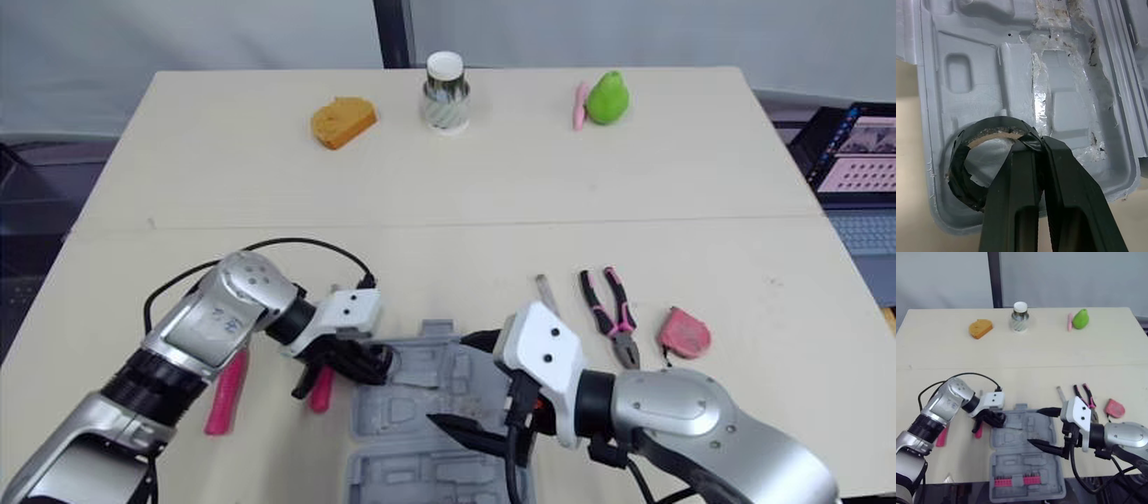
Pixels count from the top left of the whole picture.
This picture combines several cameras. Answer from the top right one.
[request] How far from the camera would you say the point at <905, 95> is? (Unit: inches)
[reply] 4.6
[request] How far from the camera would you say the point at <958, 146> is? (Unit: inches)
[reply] 3.4
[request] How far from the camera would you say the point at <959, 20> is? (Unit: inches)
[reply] 4.9
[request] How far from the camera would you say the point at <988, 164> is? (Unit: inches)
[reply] 4.5
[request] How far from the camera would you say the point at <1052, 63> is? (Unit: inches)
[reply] 5.5
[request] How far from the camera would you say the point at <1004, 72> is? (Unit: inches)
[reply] 4.9
